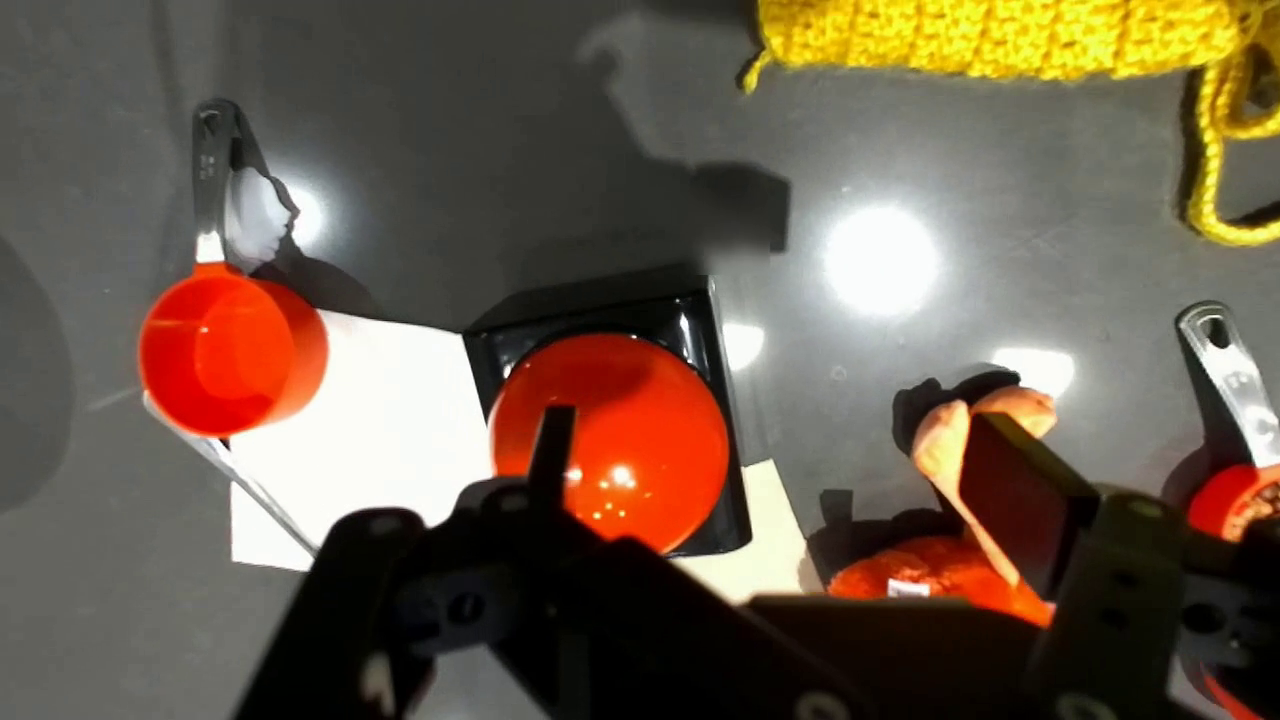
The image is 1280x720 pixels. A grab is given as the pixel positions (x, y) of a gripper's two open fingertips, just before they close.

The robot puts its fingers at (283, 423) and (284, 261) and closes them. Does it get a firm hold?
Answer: Yes

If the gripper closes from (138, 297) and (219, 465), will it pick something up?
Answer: No

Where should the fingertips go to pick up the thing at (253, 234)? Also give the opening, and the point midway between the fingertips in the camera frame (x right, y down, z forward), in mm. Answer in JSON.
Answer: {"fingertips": [[187, 252], [342, 287]], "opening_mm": 77, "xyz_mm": [-179, -43, 348]}

